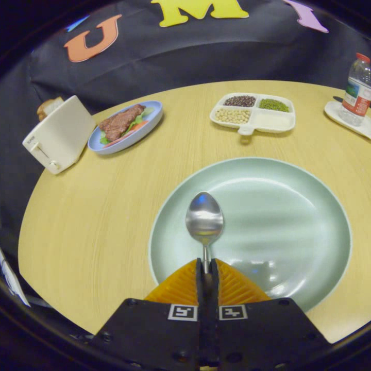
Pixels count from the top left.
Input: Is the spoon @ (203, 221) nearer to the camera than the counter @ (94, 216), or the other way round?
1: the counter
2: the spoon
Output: 2
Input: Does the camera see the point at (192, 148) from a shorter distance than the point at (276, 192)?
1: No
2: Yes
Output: 1
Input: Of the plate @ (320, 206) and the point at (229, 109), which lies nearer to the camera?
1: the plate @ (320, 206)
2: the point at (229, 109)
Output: 1
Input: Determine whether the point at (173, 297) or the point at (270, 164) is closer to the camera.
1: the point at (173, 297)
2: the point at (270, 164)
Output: 1
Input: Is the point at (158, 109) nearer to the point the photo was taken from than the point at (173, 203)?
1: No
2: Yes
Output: 1
